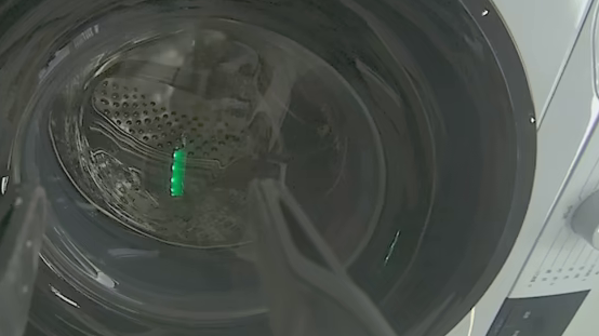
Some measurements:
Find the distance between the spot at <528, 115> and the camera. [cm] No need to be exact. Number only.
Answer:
39
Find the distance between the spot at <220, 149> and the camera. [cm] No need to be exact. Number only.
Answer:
48
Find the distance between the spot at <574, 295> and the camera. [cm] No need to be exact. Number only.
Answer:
60
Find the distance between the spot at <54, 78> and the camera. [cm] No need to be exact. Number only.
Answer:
38
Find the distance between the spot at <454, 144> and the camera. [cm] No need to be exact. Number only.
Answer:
41
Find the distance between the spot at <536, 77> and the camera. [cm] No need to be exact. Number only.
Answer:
43
